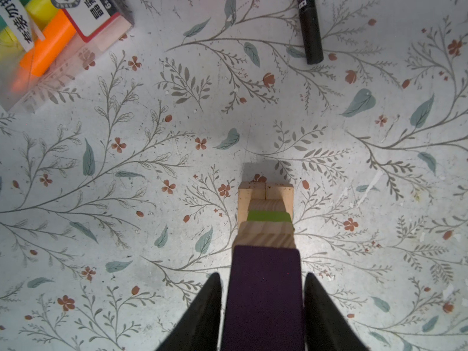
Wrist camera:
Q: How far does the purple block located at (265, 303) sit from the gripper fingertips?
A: 24 mm
